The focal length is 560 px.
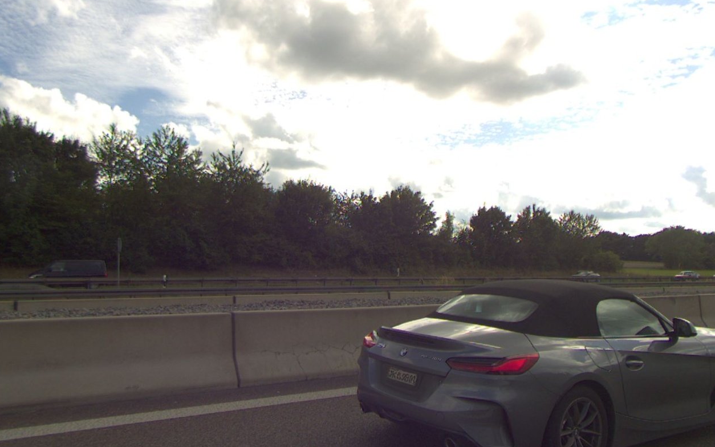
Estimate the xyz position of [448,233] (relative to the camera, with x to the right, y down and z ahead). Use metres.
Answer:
(10.91, 1.24, 68.92)

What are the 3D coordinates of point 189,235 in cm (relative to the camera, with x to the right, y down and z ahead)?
(-1455, 96, 4778)

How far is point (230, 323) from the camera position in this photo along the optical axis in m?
6.48

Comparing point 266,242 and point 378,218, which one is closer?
point 266,242

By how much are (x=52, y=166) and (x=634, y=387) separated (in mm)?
47432

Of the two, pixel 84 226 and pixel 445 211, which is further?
pixel 445 211

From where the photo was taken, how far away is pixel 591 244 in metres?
78.3

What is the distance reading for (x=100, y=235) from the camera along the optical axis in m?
43.4

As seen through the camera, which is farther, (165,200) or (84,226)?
(165,200)

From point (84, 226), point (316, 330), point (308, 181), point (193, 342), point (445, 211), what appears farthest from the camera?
point (445, 211)

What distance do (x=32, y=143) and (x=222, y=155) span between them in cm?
1578

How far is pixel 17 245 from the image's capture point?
1586 inches

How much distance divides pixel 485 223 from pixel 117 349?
6587 cm

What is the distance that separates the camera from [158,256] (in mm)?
46712

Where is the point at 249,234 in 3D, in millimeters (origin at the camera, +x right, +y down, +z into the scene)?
(-10202, 961, 52321)

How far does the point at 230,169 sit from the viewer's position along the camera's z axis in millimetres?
51604

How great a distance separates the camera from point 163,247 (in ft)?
152

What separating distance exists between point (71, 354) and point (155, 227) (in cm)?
4298

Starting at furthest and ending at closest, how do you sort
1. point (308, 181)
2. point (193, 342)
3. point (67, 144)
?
point (308, 181), point (67, 144), point (193, 342)

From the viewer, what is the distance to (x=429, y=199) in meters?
64.1

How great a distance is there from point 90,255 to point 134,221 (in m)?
6.41

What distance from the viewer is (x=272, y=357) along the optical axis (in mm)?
2927

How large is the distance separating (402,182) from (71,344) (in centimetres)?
6025
